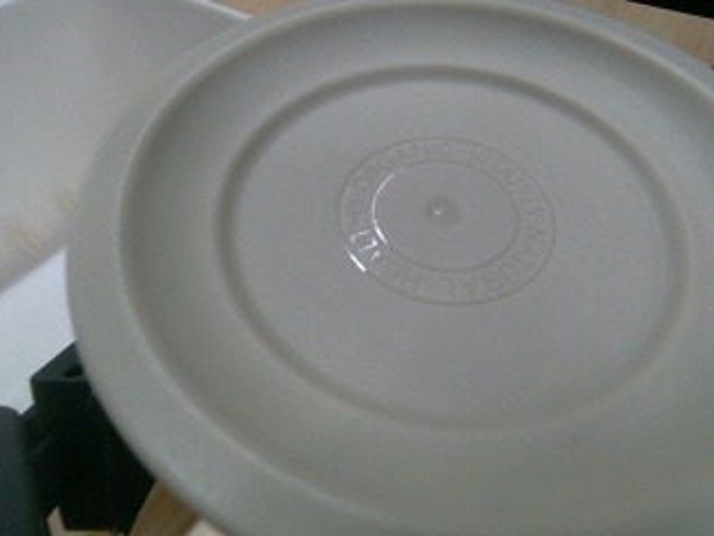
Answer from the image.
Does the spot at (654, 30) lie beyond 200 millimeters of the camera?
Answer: yes
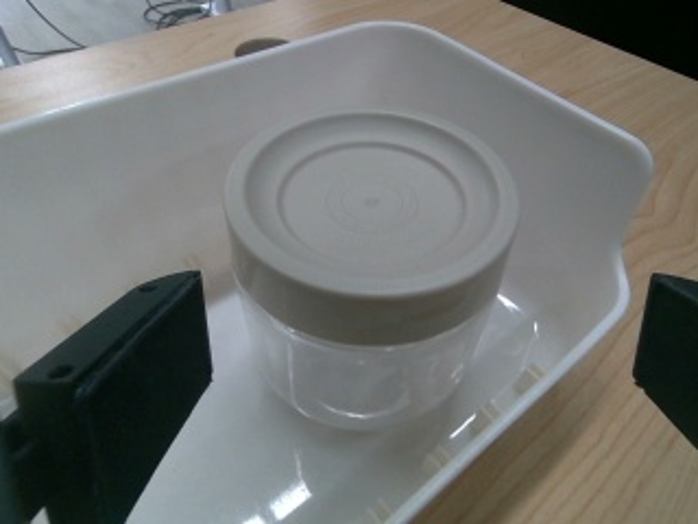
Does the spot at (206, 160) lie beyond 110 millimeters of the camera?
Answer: yes
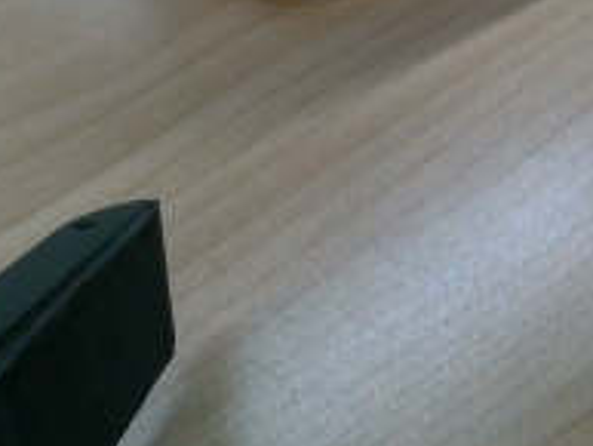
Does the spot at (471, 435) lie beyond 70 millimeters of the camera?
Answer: yes
